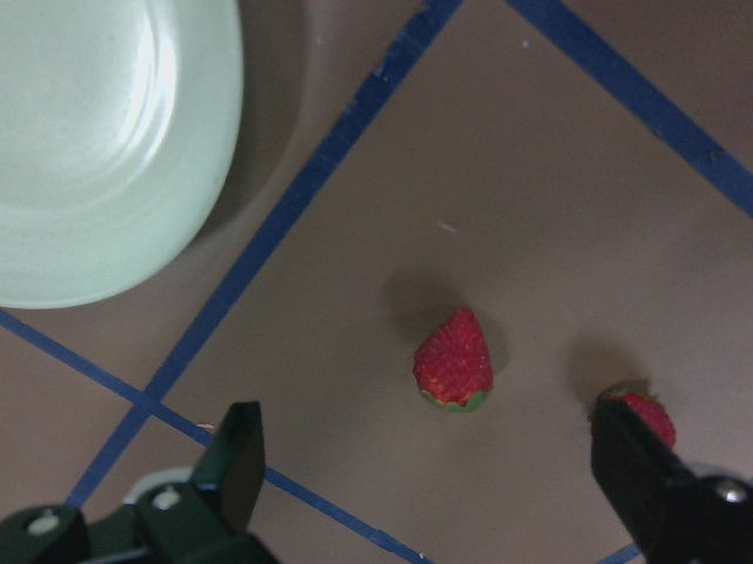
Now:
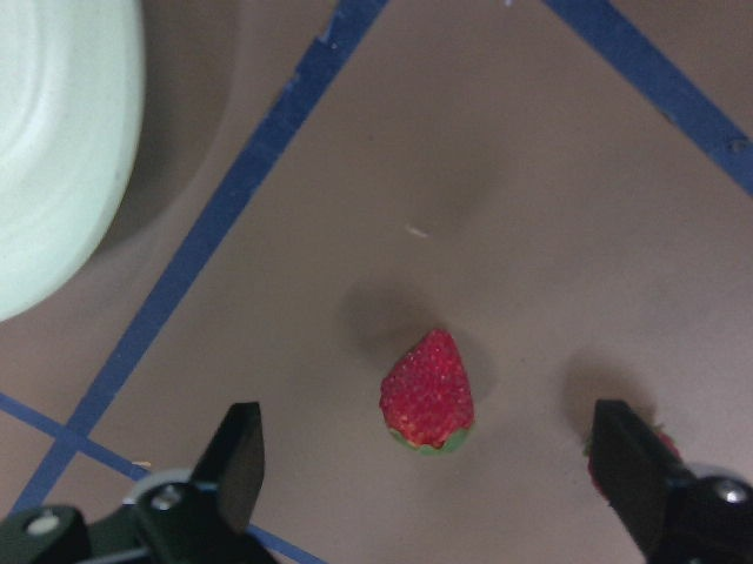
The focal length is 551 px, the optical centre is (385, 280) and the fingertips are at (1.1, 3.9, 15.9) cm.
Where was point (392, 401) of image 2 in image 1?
[424, 367]
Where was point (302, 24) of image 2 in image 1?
[361, 62]
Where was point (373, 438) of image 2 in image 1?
[406, 399]
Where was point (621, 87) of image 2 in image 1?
[618, 109]
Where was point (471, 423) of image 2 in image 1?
[490, 387]
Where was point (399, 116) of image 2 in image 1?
[435, 133]
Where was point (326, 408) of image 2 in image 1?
[367, 375]
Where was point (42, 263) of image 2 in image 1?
[145, 251]
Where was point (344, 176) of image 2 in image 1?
[389, 182]
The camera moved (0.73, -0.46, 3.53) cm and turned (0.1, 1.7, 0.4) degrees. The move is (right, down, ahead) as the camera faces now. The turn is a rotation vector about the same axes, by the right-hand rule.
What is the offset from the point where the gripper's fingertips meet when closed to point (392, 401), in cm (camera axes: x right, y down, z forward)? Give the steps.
Same point in image 1: (424, 367)
Lens distortion: small
With the camera's turn undone = (424, 367) rotated by (-0.1, -1.7, -0.4) degrees = (408, 368)
Shift in y = 368 - 401 = -33 px
Pixels from centre = 368 - 280 = 88 px
Depth = (focal length × move down - pixels from centre × move ahead) / shift = (551 × (-0.46) - 88 × 3.53) / (-33) = (-253.46 - 310.64) / (-33) = -564.1 / (-33) = 17.1 cm
Right of the camera = (x - centre x) × depth / focal length = (392 - 385) × 17.1 / 551 = 0.2 cm
Down from the camera = (y - centre y) × depth / focal length = (401 - 280) × 17.1 / 551 = 3.8 cm
From the fingertips = (right, down, depth) - fingertips = (0.2, 3.8, 17.1) - (1.1, 3.9, 15.9) = (-0.9, -0.1, 1.2) cm
Between the fingers? maybe
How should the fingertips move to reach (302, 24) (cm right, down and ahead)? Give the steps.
Same point in image 1: (361, 62)
Lens distortion: small
With the camera's turn undone = (361, 62) rotated by (-0.1, -1.7, -0.4) degrees = (343, 63)
Shift in x = 343 - 302 = 41 px
Pixels from centre = 343 - 385 = -42 px
Depth = (focal length × move right - pixels from centre × move ahead) / shift = (551 × 0.73 - (-42) × 3.53) / 41 = (402.23 - (-148.26)) / 41 = 550.49 / 41 = 13.4 cm
Right of the camera = (x - centre x) × depth / focal length = (302 - 385) × 13.4 / 551 = -2.0 cm
Down from the camera = (y - centre y) × depth / focal length = (24 - 280) × 13.4 / 551 = -6.2 cm
From the fingertips = (right, down, depth) - fingertips = (-2.0, -6.2, 13.4) - (1.1, 3.9, 15.9) = (-3.1, -10.1, -2.5) cm
Between the fingers? no
